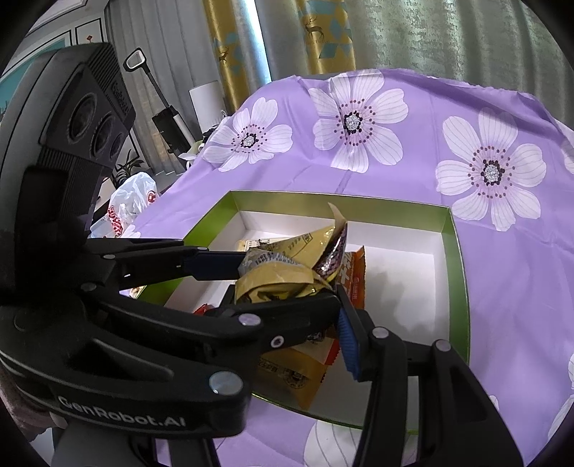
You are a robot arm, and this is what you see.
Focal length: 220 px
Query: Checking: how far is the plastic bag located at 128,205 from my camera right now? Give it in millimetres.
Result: About 659 millimetres.
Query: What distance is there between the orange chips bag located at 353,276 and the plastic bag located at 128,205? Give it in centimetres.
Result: They're about 83.3 centimetres apart.
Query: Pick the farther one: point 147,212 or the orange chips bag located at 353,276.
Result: Point 147,212 is more distant.
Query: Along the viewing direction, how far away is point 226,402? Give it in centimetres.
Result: Depth: 3.3 centimetres.
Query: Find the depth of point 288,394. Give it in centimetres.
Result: 13.6 centimetres.
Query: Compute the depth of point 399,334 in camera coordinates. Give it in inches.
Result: 6.7 inches.
